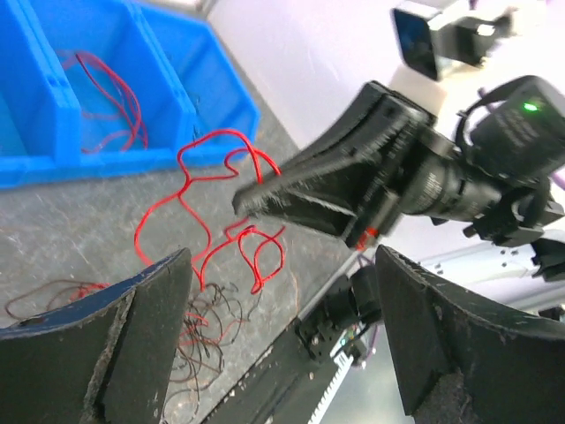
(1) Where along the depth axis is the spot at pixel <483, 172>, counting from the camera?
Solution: 25.9 cm
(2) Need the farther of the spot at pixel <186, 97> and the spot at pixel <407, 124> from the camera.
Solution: the spot at pixel <186, 97>
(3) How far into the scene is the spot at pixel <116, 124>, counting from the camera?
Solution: 51.0 cm
